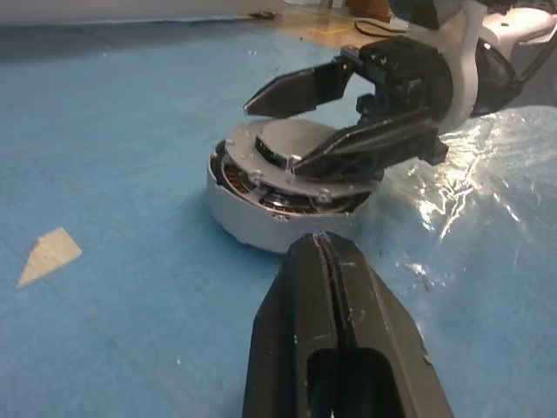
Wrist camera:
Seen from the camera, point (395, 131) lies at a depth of 16.6 centimetres.
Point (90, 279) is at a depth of 15.1 centimetres.
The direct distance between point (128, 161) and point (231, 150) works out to 9.5 centimetres.
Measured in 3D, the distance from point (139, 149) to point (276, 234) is 14.2 centimetres.
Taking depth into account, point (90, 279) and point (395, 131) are 15.8 centimetres apart.
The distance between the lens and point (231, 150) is 17.8 centimetres.
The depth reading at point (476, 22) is 16.7 centimetres.
